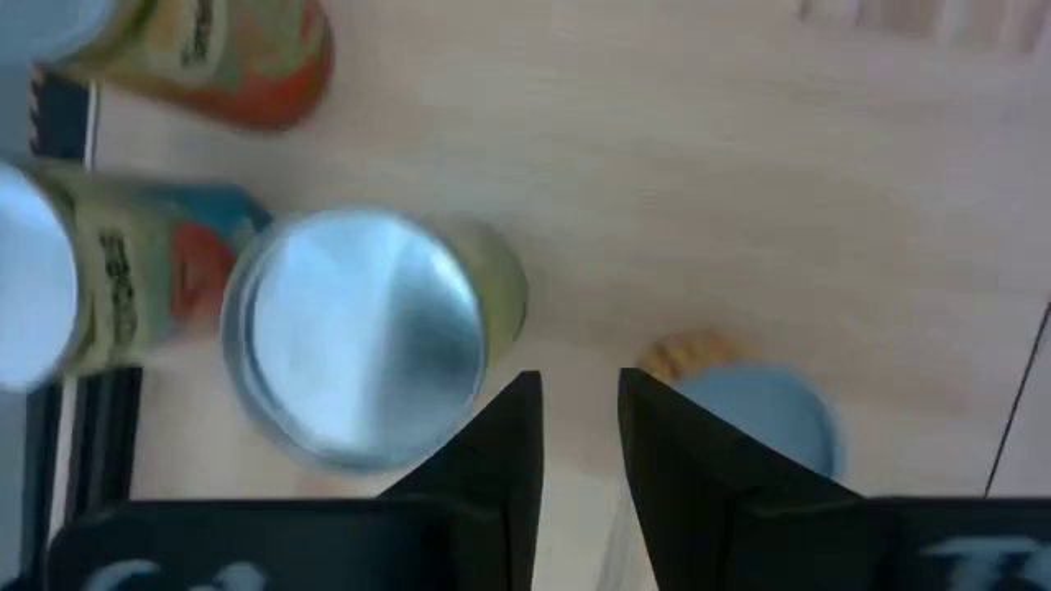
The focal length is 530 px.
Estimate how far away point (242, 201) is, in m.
0.219
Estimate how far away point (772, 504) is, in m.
0.056
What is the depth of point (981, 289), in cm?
20.7
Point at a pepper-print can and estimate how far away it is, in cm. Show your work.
Location: (227, 58)
Edges: (50, 64), (330, 64)
Span in the image = 330 − 50 = 280 px
Physical span ≈ 9.6 cm
Depth = focal length × physical span ÷ span in the image = 530 × 9.6 ÷ 280 = 18.2 cm
